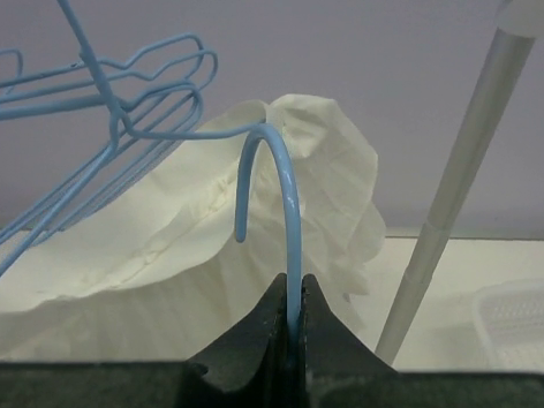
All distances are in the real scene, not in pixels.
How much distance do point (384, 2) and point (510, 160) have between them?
322 mm

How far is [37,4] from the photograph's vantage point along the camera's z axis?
50.9cm

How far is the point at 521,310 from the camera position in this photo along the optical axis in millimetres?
548

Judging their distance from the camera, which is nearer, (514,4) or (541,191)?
(514,4)

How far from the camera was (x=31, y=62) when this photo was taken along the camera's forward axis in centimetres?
56.3

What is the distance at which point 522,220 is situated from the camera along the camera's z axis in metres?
0.740

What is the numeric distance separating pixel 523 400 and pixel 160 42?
0.545 m

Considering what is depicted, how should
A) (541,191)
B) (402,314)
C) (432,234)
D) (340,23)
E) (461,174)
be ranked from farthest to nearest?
(541,191)
(340,23)
(402,314)
(432,234)
(461,174)

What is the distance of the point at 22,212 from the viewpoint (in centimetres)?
75.1

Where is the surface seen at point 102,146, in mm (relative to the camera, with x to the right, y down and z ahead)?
(-236, -79, 658)

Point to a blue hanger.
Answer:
(292, 223)

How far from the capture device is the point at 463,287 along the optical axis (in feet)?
2.162

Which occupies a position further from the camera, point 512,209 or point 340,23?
point 512,209

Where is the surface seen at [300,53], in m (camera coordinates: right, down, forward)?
(0.034, -0.176, 0.538)

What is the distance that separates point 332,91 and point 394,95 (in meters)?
0.082

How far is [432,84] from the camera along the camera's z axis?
0.564m

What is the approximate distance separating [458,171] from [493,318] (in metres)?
0.354

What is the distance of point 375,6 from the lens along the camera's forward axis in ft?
1.627
